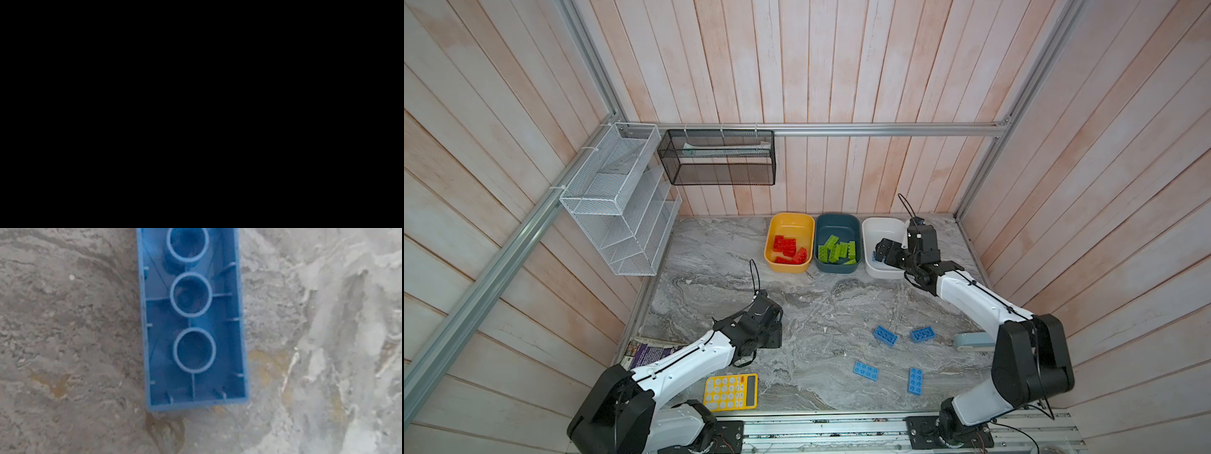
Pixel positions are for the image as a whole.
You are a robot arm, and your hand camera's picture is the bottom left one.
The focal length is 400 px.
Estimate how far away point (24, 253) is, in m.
0.137
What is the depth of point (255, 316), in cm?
14.6
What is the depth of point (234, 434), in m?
0.144
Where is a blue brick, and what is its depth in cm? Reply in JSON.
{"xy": [191, 297], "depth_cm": 12.7}
